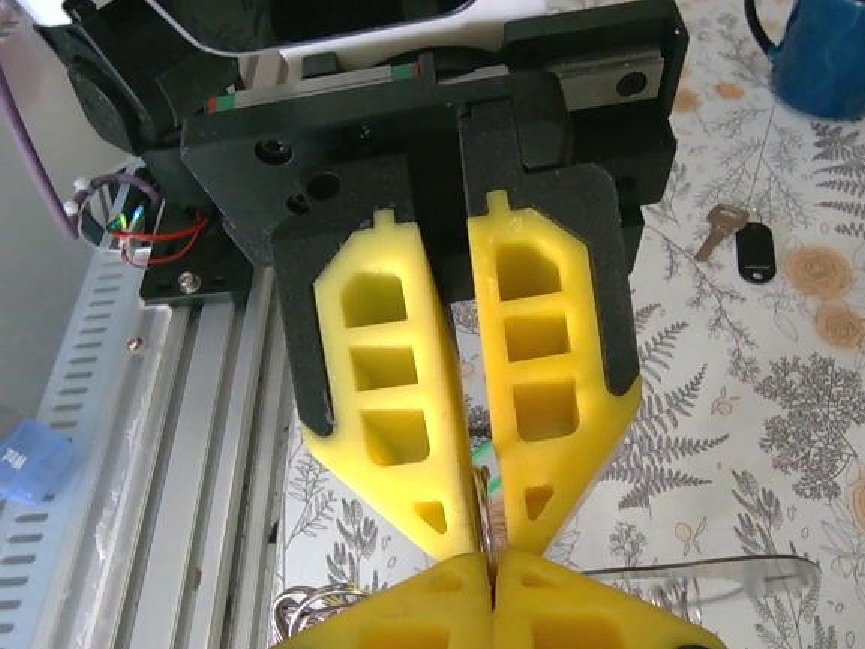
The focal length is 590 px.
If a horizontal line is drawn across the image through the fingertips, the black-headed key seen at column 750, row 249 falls above it.
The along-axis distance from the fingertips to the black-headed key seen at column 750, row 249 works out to 29.0 cm.
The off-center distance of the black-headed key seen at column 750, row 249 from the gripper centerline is 16.8 cm right.
